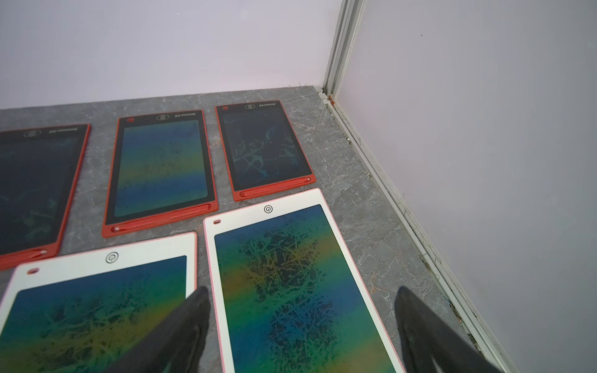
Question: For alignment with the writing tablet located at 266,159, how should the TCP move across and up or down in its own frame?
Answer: 67 mm to the left / 54 mm down

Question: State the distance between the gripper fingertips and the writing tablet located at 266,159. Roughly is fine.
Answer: Roughly 319 mm

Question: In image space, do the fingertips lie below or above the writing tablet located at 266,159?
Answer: Below

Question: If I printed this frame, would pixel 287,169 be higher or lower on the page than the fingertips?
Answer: Higher

